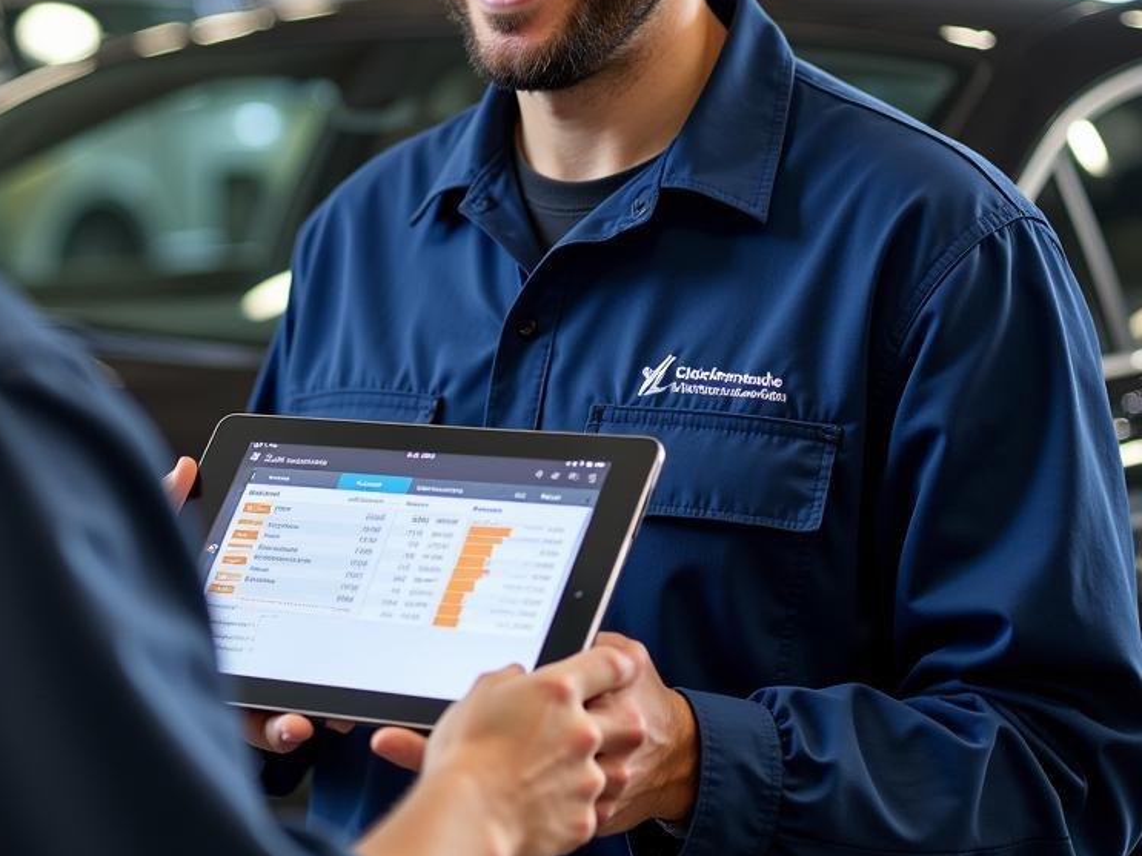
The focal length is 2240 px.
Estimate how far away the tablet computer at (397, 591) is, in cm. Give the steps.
Endpoints: (190, 518), (634, 542)
Actual size: about 32.3 cm
Size in pixels = sqrt((634 - 190)^2 + (542 - 518)^2) = 445 px
Distance from the camera = focal length * actual size / size in pixels = 2240 * 32.3 / 445 = 162.6 cm
